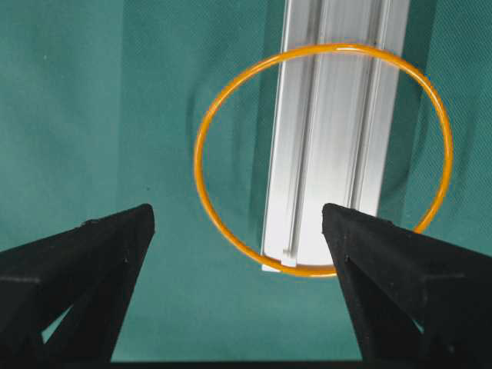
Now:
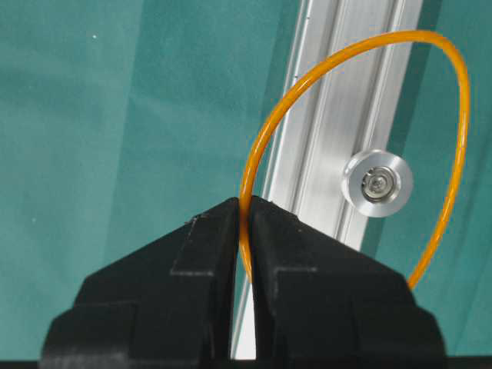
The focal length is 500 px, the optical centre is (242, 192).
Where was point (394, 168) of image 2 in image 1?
out of view
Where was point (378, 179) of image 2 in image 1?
out of view
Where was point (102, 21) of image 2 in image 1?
out of view
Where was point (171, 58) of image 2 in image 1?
out of view
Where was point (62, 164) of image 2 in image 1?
out of view
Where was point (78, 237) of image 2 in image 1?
[94, 77]
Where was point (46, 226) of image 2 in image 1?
[60, 66]
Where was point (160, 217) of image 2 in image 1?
[179, 45]
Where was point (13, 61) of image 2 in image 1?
out of view
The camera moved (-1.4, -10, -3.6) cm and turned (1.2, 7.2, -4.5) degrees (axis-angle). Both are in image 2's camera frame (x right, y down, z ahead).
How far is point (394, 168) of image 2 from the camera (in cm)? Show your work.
Match in image 1: out of view, so can't triangulate
Depth by eye: about 25.6 cm
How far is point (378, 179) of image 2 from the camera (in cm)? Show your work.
Match in image 1: out of view, so can't triangulate
Depth by eye: about 26.1 cm
